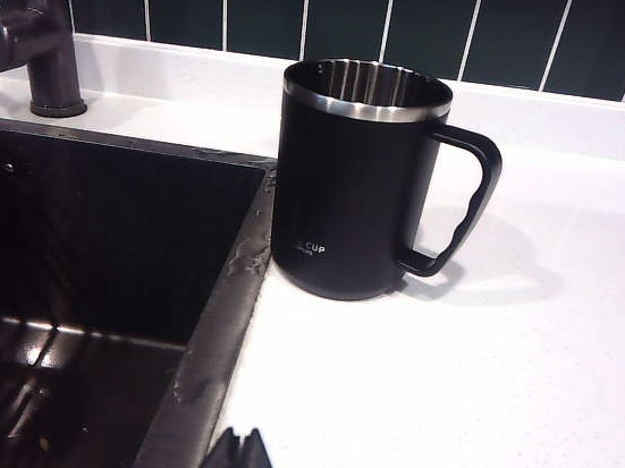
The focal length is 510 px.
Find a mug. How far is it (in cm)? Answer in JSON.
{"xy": [364, 177], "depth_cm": 24.3}
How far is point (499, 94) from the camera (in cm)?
48.9
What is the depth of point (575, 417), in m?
0.231
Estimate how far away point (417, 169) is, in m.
0.250
